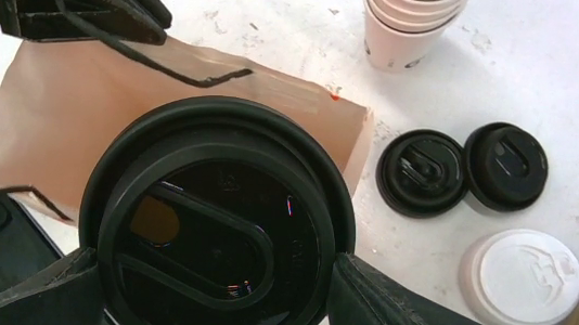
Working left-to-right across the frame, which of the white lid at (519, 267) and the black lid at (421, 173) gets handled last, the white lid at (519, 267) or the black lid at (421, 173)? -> The white lid.
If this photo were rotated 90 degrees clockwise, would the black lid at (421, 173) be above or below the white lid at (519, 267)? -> Above.
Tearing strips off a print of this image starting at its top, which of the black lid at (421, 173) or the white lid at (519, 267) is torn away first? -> The black lid.
